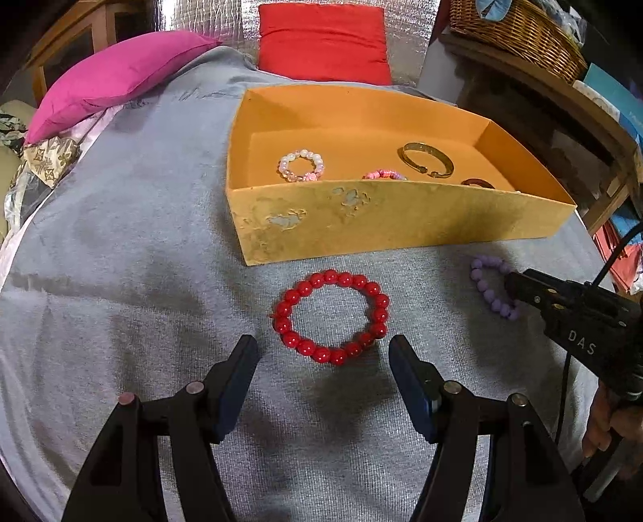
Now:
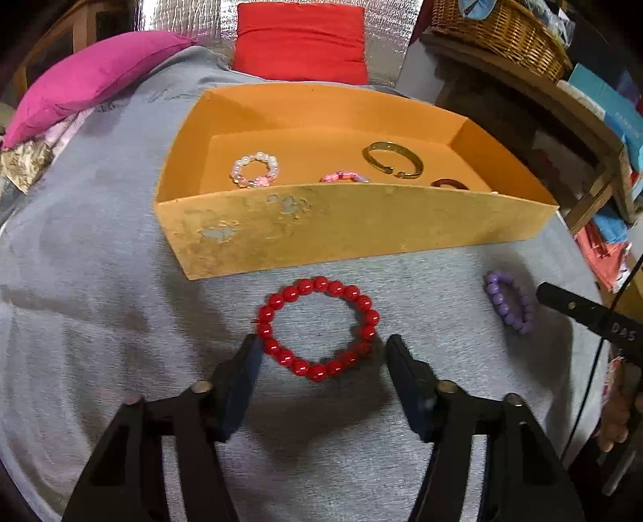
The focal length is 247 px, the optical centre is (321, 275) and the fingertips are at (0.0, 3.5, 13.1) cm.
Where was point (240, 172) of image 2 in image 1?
[287, 167]
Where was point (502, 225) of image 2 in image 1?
[525, 223]
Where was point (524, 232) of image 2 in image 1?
[544, 229]
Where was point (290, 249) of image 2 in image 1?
[344, 238]
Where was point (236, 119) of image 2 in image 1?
[275, 117]
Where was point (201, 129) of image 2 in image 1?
[245, 126]
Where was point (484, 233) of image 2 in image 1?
[508, 229]
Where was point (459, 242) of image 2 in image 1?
[484, 238]
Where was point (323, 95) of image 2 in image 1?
[358, 97]
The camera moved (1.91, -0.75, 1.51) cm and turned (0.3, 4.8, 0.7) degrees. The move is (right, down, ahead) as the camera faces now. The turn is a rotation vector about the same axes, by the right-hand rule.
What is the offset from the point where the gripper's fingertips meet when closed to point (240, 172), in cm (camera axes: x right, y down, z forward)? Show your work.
Same point in image 1: (287, 167)
Lens distortion: too large to triangulate
Depth by eye: about 18.7 cm
Right of the camera: about -6.8 cm
Down from the camera: about -8.7 cm
Offset = (right, down, depth) - fingertips = (-6.8, -8.7, 18.7) - (0.0, 3.5, 13.1) = (-6.8, -12.2, 5.6) cm
Between the fingers? no
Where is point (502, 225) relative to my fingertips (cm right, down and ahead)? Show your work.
Same point in image 1: (525, 223)
Lens distortion: too large to triangulate
Depth by eye: about 17.2 cm
Right of the camera: about 16.1 cm
Down from the camera: about -4.4 cm
Offset = (right, down, depth) - fingertips = (16.1, -4.4, 17.2) - (0.0, 3.5, 13.1) = (16.1, -7.9, 4.1) cm
Between the fingers? no
